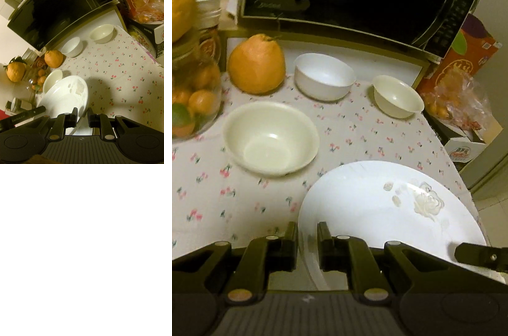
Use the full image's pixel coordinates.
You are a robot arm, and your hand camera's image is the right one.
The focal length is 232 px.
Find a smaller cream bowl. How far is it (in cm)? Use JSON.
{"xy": [398, 96], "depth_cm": 43.7}
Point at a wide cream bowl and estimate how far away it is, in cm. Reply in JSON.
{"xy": [272, 138], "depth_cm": 30.3}
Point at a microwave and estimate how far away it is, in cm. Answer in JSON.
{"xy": [356, 0], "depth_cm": 28.8}
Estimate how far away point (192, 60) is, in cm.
23.0
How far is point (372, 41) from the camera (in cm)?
42.4
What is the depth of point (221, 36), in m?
0.335
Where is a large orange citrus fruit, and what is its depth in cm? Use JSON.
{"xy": [257, 64], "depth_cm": 30.2}
